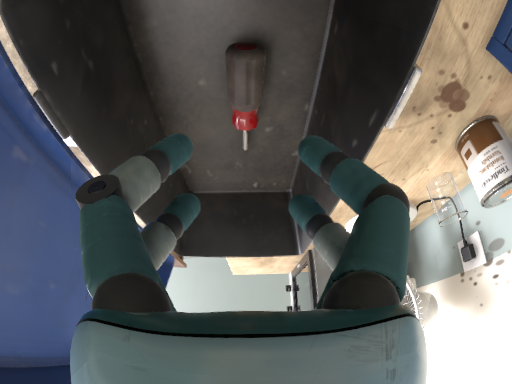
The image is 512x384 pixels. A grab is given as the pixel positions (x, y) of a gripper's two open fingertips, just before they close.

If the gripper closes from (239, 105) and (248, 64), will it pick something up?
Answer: No

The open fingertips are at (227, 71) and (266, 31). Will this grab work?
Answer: No

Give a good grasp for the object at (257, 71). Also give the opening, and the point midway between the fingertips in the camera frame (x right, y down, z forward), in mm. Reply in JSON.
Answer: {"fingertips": [[217, 83], [272, 82]], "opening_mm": 56, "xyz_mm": [-11, -111, 221]}

